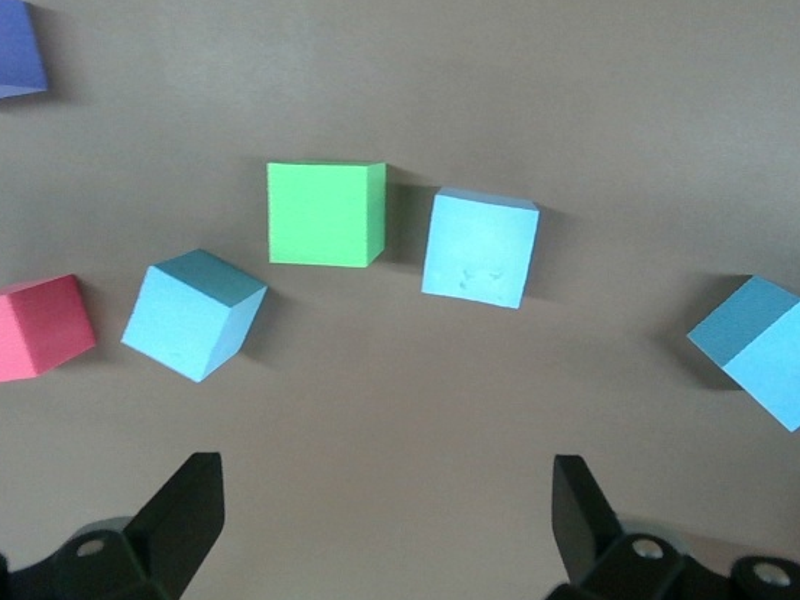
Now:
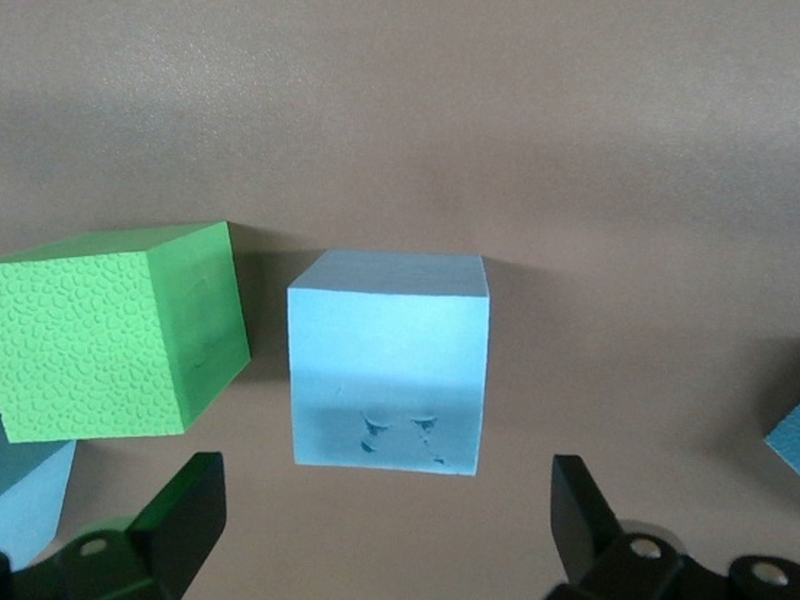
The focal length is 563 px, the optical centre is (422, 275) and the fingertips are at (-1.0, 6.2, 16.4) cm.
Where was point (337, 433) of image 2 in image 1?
[448, 276]
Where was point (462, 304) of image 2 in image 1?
[524, 213]
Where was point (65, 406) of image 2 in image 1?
[306, 245]
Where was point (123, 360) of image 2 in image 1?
[343, 223]
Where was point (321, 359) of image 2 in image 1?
[446, 235]
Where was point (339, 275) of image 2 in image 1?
[458, 194]
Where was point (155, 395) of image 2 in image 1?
[356, 243]
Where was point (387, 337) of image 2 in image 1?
[482, 227]
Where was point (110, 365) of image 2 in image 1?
[335, 224]
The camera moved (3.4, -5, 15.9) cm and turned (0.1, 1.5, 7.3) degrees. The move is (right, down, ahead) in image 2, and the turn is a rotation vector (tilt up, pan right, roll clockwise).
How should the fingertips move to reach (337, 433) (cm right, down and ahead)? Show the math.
Same point in image 1: (448, 276)
Lens distortion: small
Corrected for the turn = (448, 276) rotated by (-0.1, -1.5, -7.3) degrees = (433, 275)
Disparity in y = 275 - 433 = -158 px
Pixels from centre = 275 - 275 = 0 px
Depth = (focal length * move down - pixels from centre * move ahead) / disparity = (563 * (-5) - 0 * 15.9) / (-158) = (-2815 - 0) / (-158) = -2815 / (-158) = 17.8 cm
Right of the camera = (x - centre x) * depth / focal length = (337 - 422) * 17.8 / 563 = -2.7 cm
Down from the camera = (y - centre y) * depth / focal length = (433 - 275) * 17.8 / 563 = 5.0 cm
From the fingertips = (right, down, depth) - fingertips = (-2.7, 5.0, 17.8) - (-1.0, 6.2, 16.4) = (-1.7, -1.2, 1.4) cm
Between the fingers? maybe
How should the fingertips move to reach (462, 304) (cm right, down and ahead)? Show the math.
Same point in image 1: (524, 213)
Lens distortion: small
Corrected for the turn = (524, 213) rotated by (-0.1, -1.5, -7.3) degrees = (500, 203)
Disparity in y = 203 - 304 = -101 px
Pixels from centre = 203 - 275 = -72 px
Depth = (focal length * move down - pixels from centre * move ahead) / disparity = (563 * (-5) - (-72) * 15.9) / (-101) = (-2815 - (-1144.8)) / (-101) = -1670.2 / (-101) = 16.5 cm
Right of the camera = (x - centre x) * depth / focal length = (462 - 422) * 16.5 / 563 = 1.2 cm
Down from the camera = (y - centre y) * depth / focal length = (304 - 275) * 16.5 / 563 = 0.8 cm
From the fingertips = (right, down, depth) - fingertips = (1.2, 0.8, 16.5) - (-1.0, 6.2, 16.4) = (2.2, -5.4, 0.1) cm
Between the fingers? no
